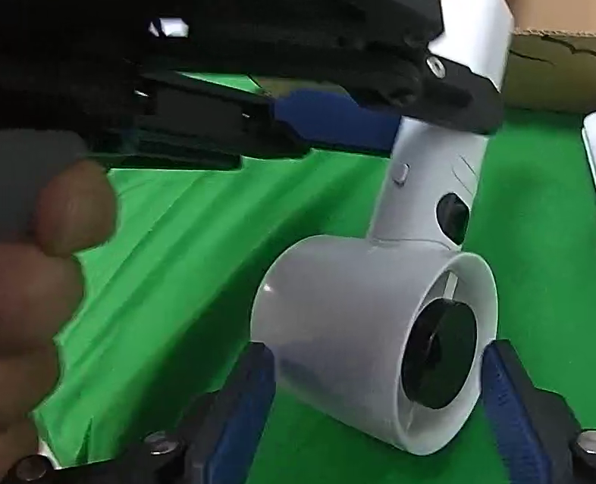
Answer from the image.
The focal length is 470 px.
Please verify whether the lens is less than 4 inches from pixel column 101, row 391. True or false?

False.

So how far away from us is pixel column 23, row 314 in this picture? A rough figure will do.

3 inches.

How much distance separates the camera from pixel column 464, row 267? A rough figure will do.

5 inches.

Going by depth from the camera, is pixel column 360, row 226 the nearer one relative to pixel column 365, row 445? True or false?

False.

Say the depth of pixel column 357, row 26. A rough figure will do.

3 inches.

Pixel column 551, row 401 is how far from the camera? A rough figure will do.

3 inches.

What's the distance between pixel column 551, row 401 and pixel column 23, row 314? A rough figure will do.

4 inches.

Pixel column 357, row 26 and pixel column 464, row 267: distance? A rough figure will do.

3 inches.

